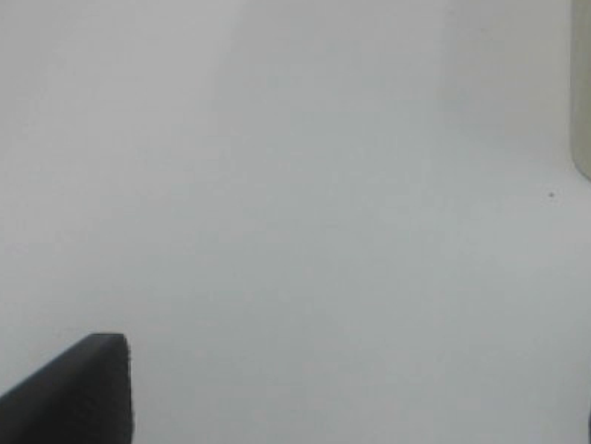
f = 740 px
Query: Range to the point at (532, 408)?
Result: 14 inches
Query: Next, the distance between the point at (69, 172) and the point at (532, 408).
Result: 12 inches
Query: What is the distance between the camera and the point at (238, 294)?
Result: 16 inches
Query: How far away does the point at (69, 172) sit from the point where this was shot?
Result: 19 inches
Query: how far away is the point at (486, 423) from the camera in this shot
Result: 14 inches
